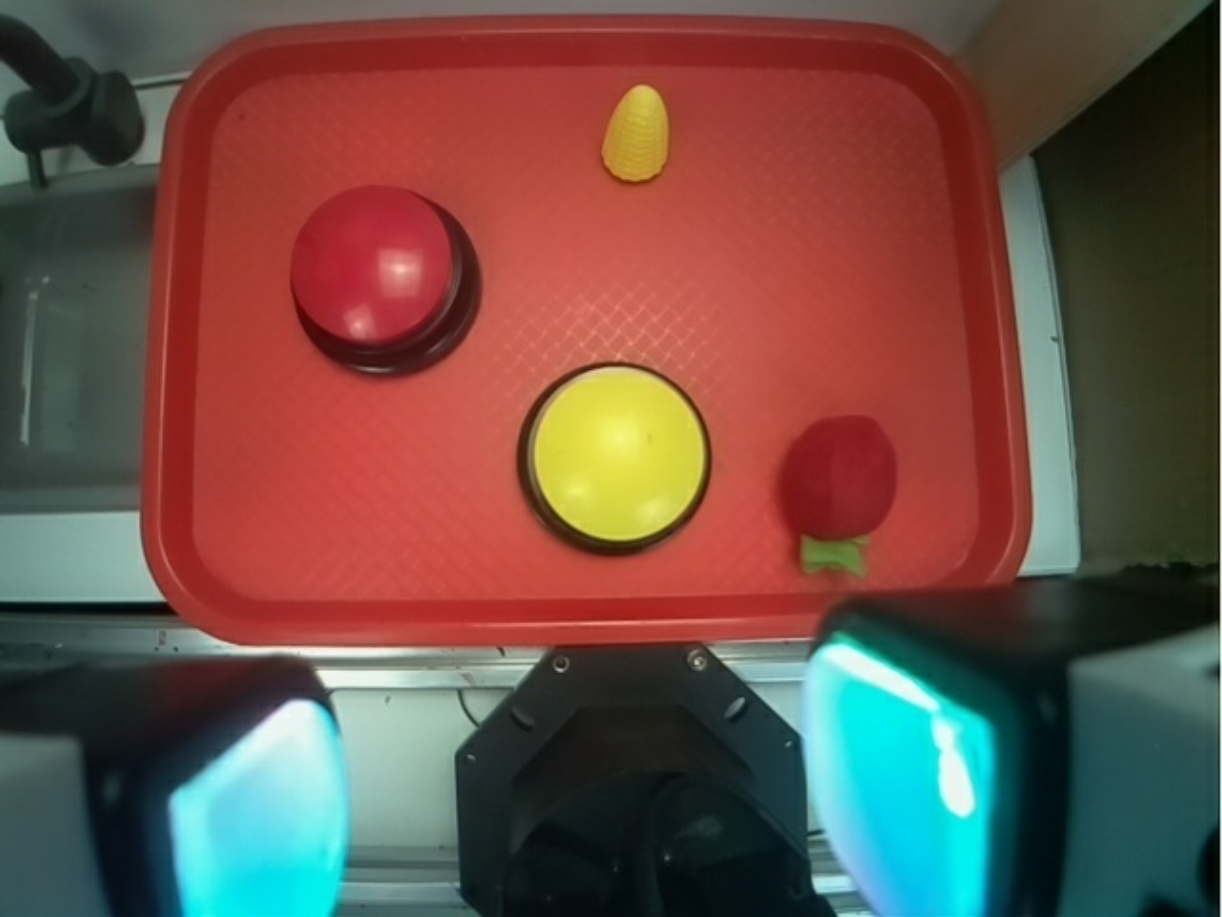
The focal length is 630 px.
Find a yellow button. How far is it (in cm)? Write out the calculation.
Location: (617, 455)
Edge pixels: (540, 518), (688, 399)
Size in pixels = √((688 − 540)² + (518 − 399)²) = 190 px
Actual size ≈ 8.0 cm
Depth = focal length × actual size / size in pixels = 630 × 8.0 / 190 = 26.5 cm
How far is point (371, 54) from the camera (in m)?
0.298
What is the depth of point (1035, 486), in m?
0.305
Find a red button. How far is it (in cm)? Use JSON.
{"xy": [379, 268], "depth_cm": 25.8}
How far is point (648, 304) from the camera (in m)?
0.298
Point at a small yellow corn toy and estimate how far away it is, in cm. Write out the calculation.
Location: (636, 132)
Edge pixels: (635, 86), (635, 182)
Size in pixels = 182 − 86 = 96 px
Actual size ≈ 4.2 cm
Depth = focal length × actual size / size in pixels = 630 × 4.2 / 96 = 27.6 cm
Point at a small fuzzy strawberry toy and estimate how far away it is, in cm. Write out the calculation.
Location: (839, 480)
Edge pixels: (838, 417), (838, 572)
Size in pixels = 572 − 417 = 155 px
Actual size ≈ 7.1 cm
Depth = focal length × actual size / size in pixels = 630 × 7.1 / 155 = 28.9 cm
